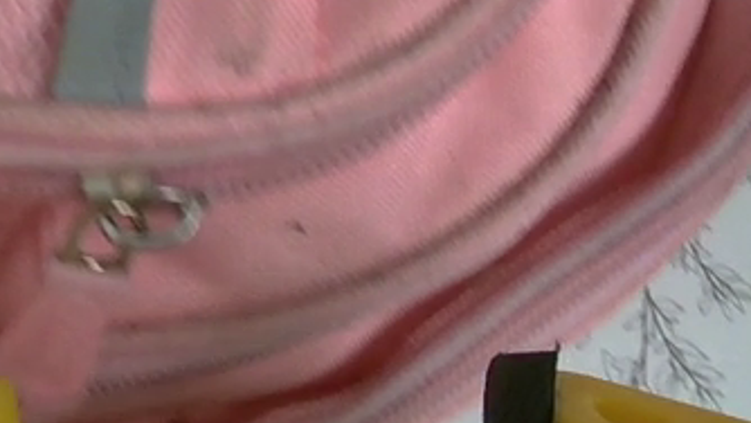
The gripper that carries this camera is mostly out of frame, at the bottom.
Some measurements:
Operator: Fingertips to the bag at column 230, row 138: how far? (in millimeters) Tell me briefly.
Robot: Straight-line range from the fingertips to the bag: 30 mm.
